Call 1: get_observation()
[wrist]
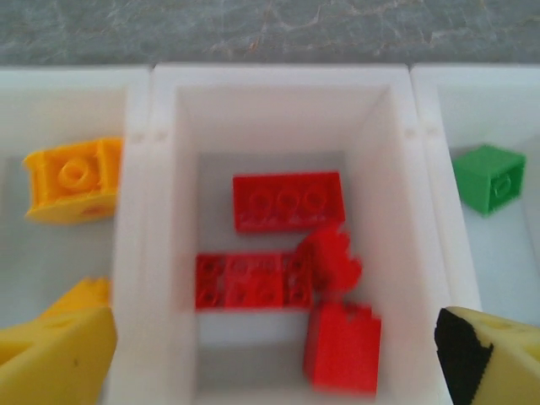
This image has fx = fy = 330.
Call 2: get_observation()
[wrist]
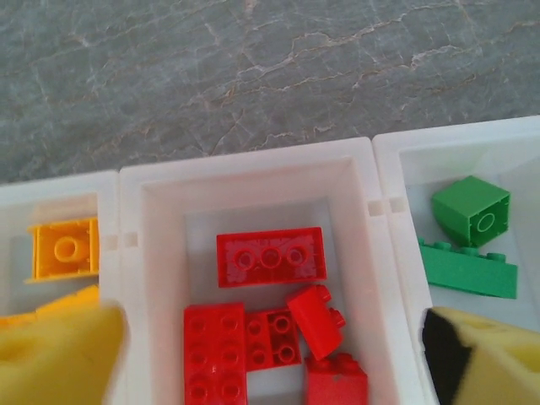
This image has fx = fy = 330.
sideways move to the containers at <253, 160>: left 0.008 metres
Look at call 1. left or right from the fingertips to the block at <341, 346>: right
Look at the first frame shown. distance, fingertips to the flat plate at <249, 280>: 0.088 metres
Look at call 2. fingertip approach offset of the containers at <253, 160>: 0.080 metres
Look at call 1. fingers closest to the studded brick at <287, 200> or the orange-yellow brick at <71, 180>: the studded brick
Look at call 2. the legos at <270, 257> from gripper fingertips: 0.105 metres
